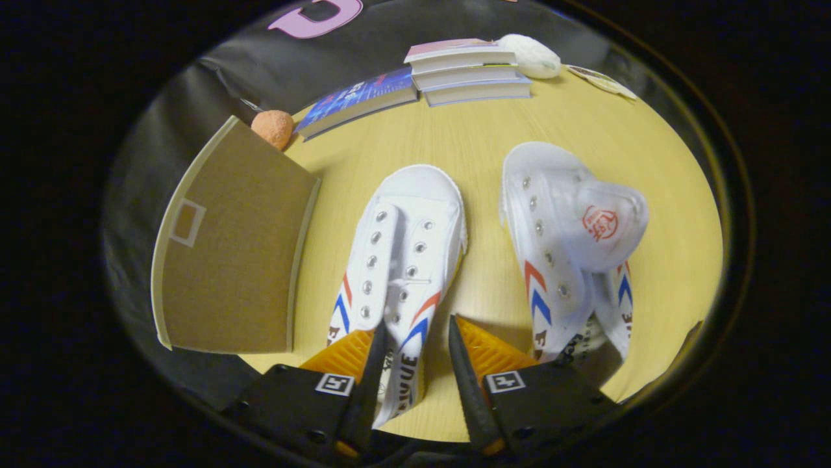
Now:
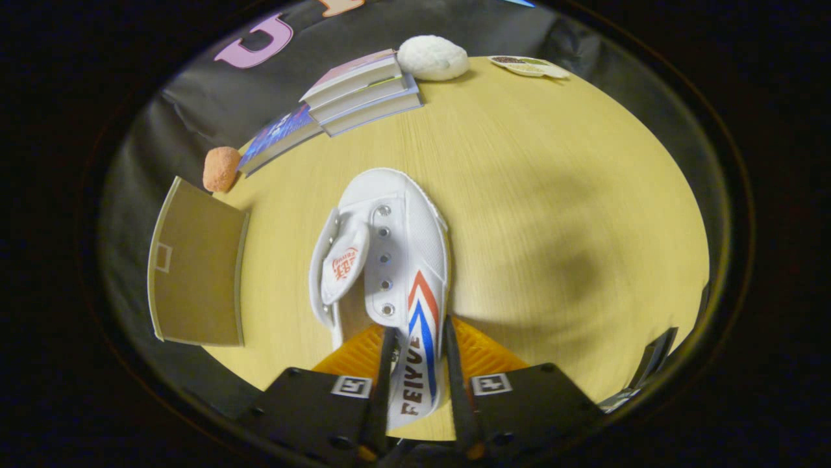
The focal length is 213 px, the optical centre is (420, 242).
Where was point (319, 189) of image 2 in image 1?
[431, 156]
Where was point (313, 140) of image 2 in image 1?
[404, 108]
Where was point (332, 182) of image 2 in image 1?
[449, 150]
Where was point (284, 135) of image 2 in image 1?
[366, 98]
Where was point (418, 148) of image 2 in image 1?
[547, 135]
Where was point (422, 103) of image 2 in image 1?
[530, 94]
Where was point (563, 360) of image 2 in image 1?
[653, 342]
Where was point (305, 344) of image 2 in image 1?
hidden
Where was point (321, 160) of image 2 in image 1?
[424, 127]
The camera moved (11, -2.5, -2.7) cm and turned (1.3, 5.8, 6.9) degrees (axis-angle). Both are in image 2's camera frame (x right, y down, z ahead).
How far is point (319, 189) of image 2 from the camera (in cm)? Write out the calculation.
Same point in image 1: (431, 156)
Lens distortion: too large to triangulate
Depth by eye ≈ 25.1 cm
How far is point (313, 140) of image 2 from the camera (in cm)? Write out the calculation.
Same point in image 1: (404, 108)
Lens distortion: too large to triangulate
Depth by eye ≈ 30.6 cm
